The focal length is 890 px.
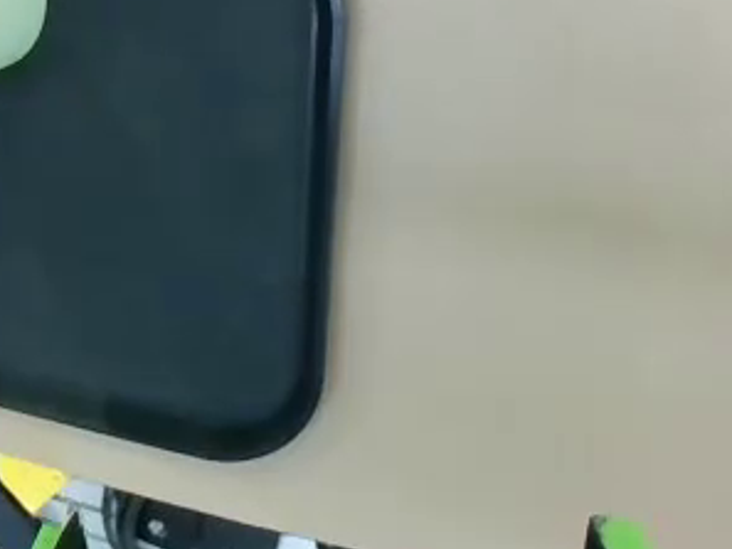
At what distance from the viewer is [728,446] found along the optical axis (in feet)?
1.207

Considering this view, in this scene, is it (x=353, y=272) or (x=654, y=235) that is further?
(x=353, y=272)

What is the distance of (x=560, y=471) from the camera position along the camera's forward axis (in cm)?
39.2

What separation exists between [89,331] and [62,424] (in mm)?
55

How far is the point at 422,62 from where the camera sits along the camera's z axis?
0.342m

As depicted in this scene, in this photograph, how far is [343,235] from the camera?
376mm

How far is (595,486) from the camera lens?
1.284 ft

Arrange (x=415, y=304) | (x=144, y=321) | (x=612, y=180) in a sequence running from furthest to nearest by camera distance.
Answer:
(x=144, y=321) → (x=415, y=304) → (x=612, y=180)

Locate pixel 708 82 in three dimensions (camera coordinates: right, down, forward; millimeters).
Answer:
(130, -73, 317)

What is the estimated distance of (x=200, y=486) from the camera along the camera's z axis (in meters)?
0.446

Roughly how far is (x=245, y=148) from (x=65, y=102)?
0.089 m

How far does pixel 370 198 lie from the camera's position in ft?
1.208

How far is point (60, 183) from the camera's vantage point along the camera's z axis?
0.400 metres

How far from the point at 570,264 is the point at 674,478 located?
0.113 meters

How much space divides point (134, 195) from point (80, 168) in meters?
0.030

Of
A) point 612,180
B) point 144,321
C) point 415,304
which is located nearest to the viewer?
point 612,180

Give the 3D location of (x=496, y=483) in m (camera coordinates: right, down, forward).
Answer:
(0.061, 0.096, 0.403)

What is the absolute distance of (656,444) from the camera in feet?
1.236

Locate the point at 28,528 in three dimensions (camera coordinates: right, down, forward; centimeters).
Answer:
(-27.9, 21.0, 68.5)

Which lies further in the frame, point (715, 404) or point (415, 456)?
point (415, 456)

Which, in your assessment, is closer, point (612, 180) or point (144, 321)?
point (612, 180)

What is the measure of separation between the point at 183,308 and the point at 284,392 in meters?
0.061

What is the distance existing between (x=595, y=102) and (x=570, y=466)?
163 millimetres
